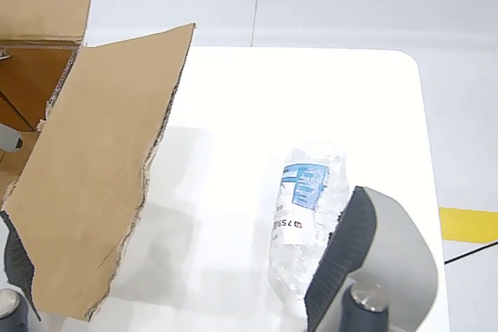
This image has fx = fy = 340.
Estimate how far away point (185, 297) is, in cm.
36.1
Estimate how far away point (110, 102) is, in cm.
27.0
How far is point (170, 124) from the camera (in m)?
0.460
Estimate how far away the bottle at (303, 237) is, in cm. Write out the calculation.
Physical size ≈ 17.8 cm
Edges: (287, 311), (325, 142)
Size in the image = √((325 - 287)² + (311 - 142)²) = 173 px
Distance = focal length · physical size / size in the image = 340 · 17.8 / 173 = 35.0 cm
